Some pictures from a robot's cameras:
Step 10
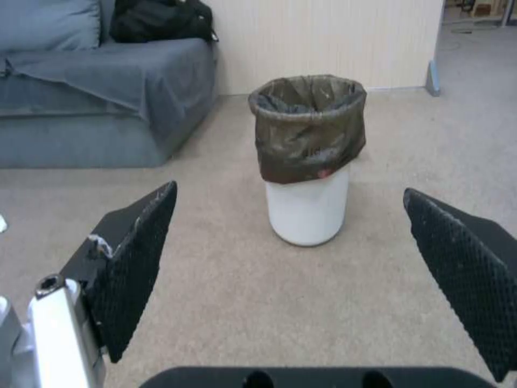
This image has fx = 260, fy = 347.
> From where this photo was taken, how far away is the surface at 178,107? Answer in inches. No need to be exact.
about 37 inches
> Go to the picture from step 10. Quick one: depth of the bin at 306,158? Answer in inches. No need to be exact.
about 20 inches
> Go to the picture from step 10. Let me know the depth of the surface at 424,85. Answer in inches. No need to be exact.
about 56 inches
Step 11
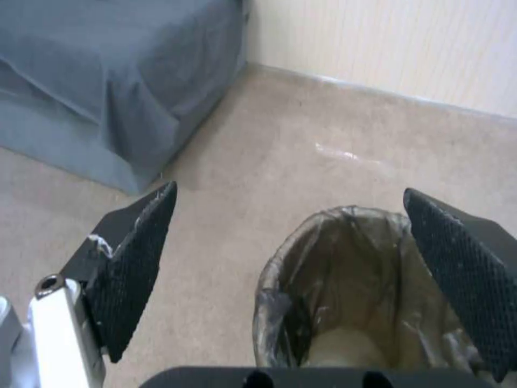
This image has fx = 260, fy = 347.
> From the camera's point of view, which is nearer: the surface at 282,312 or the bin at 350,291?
the surface at 282,312
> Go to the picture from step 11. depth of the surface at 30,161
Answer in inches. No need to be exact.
about 30 inches
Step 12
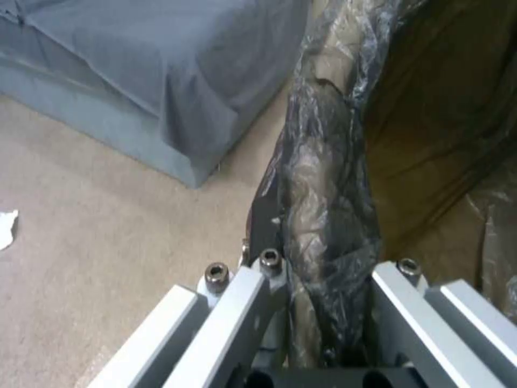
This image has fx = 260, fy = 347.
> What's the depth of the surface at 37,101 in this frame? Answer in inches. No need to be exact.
about 38 inches
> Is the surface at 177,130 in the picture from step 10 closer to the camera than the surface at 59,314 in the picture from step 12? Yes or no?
no
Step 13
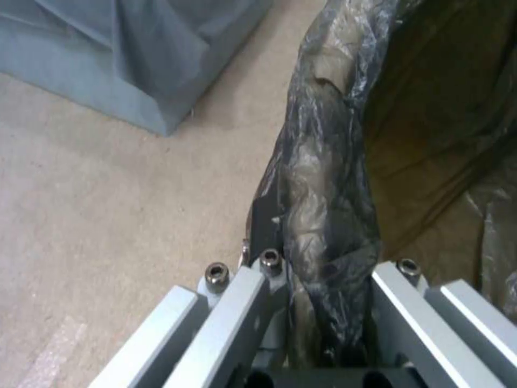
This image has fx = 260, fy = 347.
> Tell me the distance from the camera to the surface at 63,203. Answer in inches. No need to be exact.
about 21 inches
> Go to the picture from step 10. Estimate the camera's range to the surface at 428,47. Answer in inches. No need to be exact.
about 54 inches
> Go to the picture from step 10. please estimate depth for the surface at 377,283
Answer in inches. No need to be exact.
about 20 inches
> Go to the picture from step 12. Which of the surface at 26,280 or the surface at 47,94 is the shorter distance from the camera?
the surface at 26,280
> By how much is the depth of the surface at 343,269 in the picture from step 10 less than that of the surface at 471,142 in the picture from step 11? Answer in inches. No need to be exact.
13 inches
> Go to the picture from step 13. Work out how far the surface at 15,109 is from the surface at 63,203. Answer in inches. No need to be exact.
about 15 inches
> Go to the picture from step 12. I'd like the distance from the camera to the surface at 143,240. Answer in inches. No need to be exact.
about 24 inches
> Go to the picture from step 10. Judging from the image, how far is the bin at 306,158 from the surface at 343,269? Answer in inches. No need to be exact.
about 8 inches
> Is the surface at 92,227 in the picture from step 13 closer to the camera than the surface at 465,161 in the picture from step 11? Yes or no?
yes
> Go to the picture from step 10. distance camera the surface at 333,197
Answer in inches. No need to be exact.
about 23 inches
